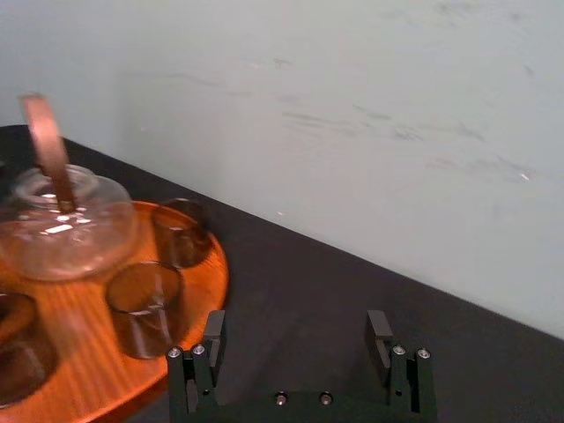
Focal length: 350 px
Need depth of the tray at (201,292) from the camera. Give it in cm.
Roughly 37.8 cm.
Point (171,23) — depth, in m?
Point (171,23) sits about 0.486 m away.
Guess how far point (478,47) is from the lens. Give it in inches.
About 12.3 in.
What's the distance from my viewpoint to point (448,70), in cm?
I'd say 33.3 cm.
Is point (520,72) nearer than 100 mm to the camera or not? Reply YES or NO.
NO
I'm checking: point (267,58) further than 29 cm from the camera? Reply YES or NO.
YES
